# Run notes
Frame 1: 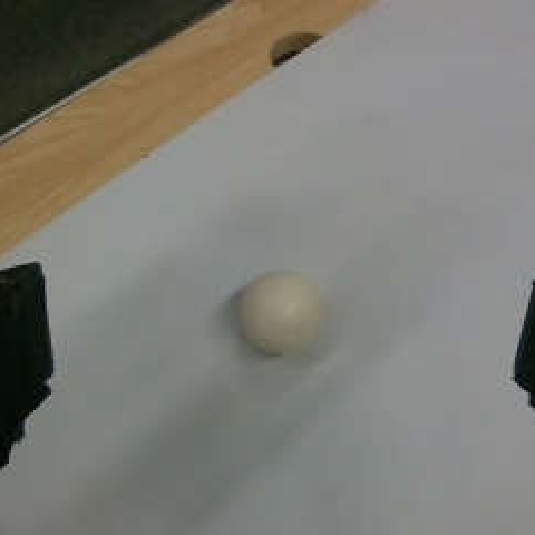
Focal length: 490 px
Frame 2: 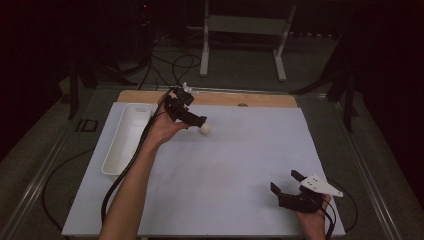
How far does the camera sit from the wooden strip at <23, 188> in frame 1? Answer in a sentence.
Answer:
The wooden strip at <23, 188> in frame 1 is at a depth of 32.8 centimetres.
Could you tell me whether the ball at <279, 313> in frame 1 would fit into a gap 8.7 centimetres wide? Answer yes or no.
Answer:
yes
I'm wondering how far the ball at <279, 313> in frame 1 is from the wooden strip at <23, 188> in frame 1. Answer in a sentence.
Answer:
The distance separating the wooden strip at <23, 188> in frame 1 and the ball at <279, 313> in frame 1 is roughly 21.1 centimetres.
